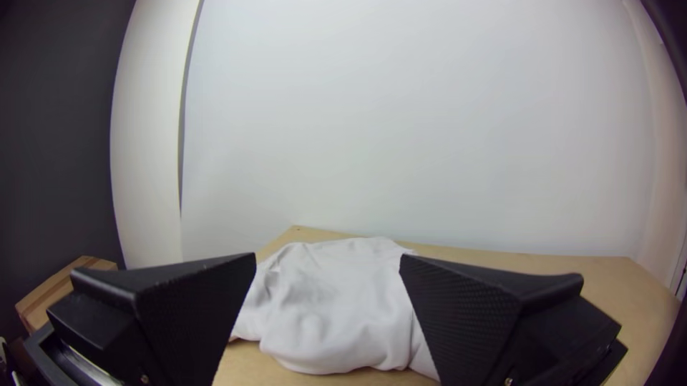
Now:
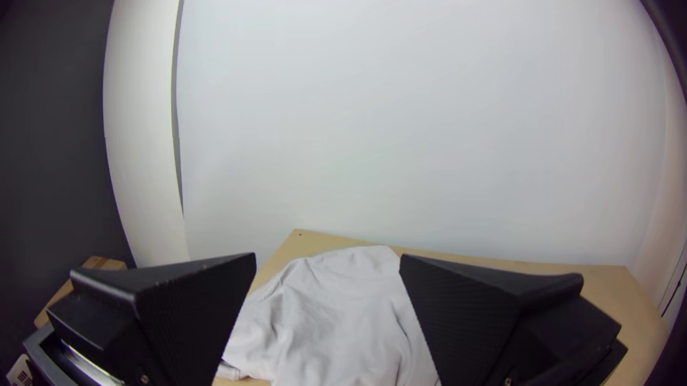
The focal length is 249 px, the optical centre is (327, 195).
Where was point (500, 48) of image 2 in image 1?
[483, 49]
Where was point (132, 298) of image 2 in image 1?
on the gripper
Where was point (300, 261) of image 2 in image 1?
[298, 244]
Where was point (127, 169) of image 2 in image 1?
[128, 170]
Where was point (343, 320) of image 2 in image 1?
[342, 293]
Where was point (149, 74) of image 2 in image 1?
[161, 77]
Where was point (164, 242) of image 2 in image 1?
[158, 246]
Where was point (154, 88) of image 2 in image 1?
[164, 90]
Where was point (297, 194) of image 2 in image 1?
[296, 188]
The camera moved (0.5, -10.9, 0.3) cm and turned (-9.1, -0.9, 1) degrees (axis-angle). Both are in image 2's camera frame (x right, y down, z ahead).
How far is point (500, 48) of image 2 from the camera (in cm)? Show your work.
Match in image 1: (483, 49)
Lens distortion: too large to triangulate
Depth: about 35.6 cm
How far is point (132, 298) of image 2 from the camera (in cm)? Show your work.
Match in image 1: it moves with the camera, so can't triangulate
Depth: about 3.6 cm
